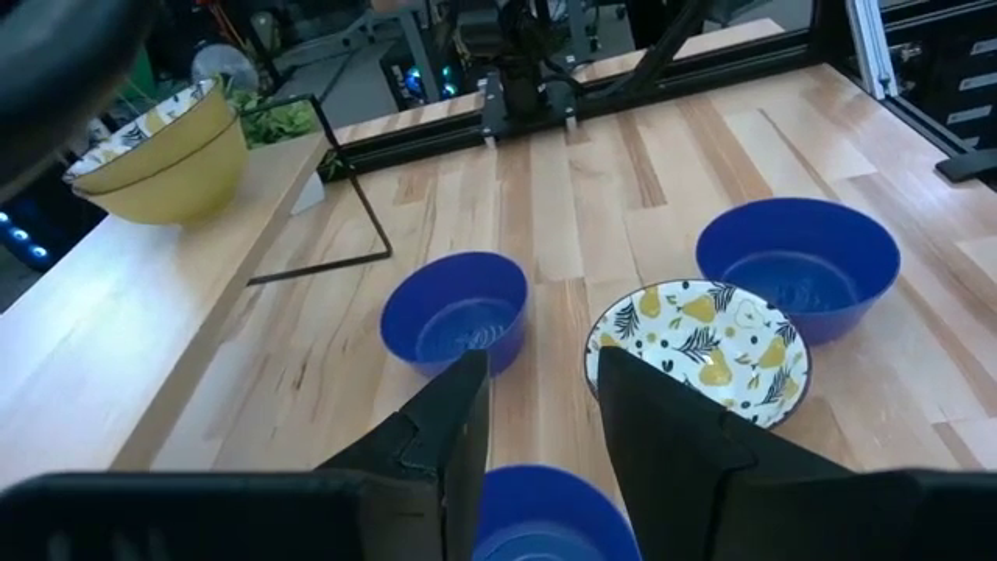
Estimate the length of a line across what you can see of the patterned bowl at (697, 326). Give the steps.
Actual size ~ 12.2 cm
Edges: (595, 324), (808, 369)
Size in pixels = sqrt((808 - 595)**2 + (369 - 324)**2) = 218 px
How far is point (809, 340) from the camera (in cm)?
32.8
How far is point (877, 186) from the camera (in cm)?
43.4
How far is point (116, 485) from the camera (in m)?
0.035
